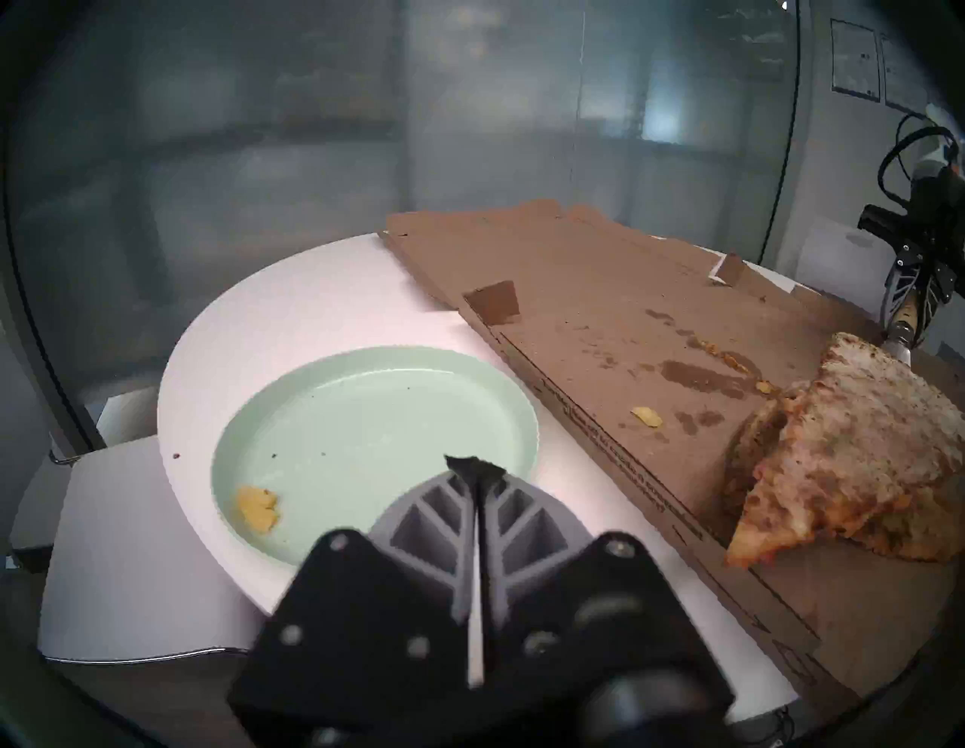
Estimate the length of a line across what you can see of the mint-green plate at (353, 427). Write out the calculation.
Actual size ≈ 18.5 cm
Opposite edges: (214, 497), (515, 383)
Size in the image = √((515 − 214)² + (497 − 383)²) = 322 px
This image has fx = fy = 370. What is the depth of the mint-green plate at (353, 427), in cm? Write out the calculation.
Depth = focal length × actual size ÷ size in the image = 370 × 18.5 ÷ 322 = 21.3 cm
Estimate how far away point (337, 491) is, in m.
0.192
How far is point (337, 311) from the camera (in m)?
0.398
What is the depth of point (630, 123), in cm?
98.4
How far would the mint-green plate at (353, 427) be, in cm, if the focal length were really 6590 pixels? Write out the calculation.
Depth = focal length × actual size ÷ size in the image = 6590 × 18.5 ÷ 322 = 378.6 cm
